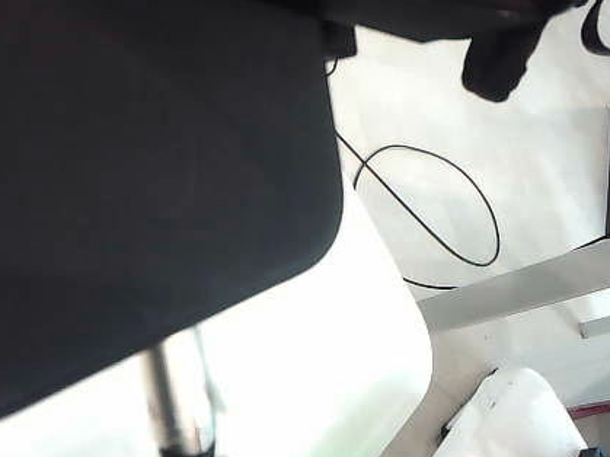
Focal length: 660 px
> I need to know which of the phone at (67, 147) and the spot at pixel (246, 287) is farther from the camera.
spot at pixel (246, 287)
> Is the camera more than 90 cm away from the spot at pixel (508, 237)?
Yep.
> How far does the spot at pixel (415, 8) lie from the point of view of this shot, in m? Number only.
0.113
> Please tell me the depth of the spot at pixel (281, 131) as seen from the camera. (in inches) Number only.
4.4
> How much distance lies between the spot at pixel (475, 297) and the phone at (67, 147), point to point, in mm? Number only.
1003
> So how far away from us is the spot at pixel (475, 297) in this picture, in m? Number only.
1.037
